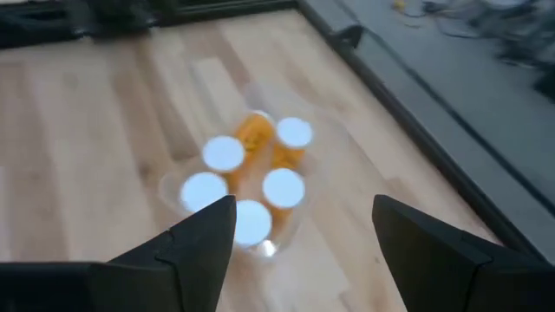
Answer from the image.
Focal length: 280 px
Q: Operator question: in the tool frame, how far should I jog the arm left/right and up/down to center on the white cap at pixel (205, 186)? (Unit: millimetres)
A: 85 millimetres to the left; 72 millimetres down.
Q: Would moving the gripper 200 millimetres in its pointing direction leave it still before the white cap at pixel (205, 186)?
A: No.
